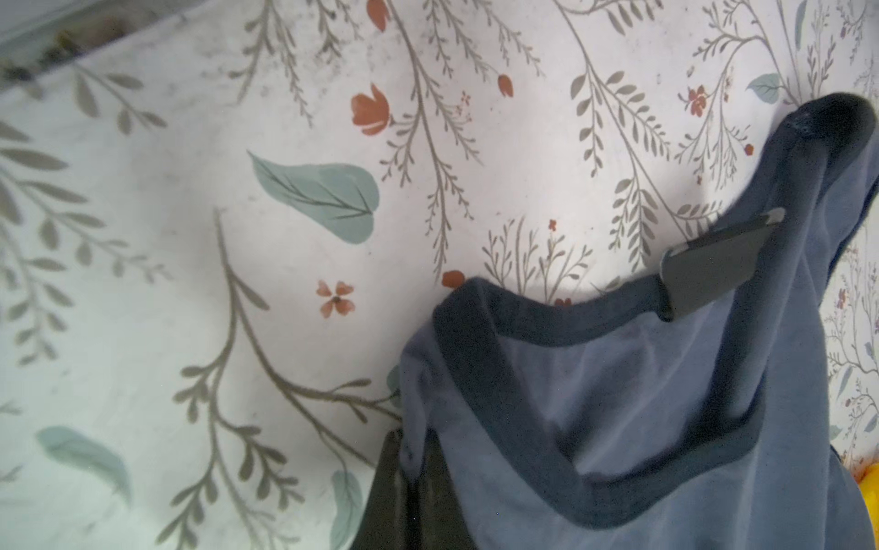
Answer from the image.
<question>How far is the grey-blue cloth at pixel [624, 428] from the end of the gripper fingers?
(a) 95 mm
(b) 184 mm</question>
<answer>(a)</answer>
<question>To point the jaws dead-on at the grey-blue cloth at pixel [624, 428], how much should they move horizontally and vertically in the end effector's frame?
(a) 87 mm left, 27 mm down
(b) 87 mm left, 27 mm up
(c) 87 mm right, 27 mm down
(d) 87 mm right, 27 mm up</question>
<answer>(c)</answer>
